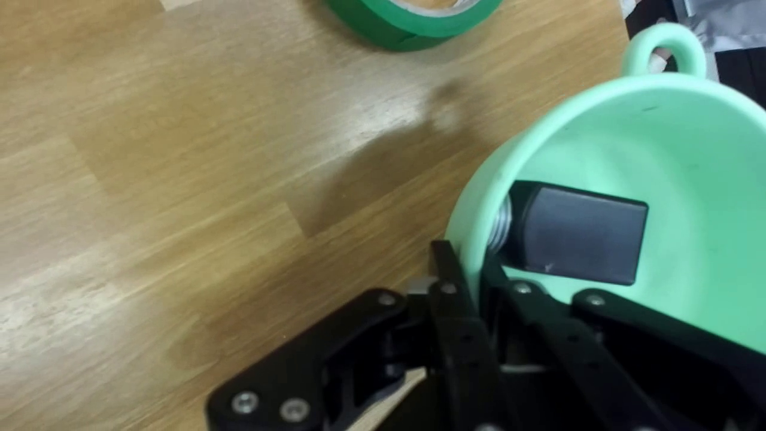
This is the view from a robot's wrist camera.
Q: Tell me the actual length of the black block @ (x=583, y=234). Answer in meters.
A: 0.054
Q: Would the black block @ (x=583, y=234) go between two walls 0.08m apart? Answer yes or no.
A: Yes.
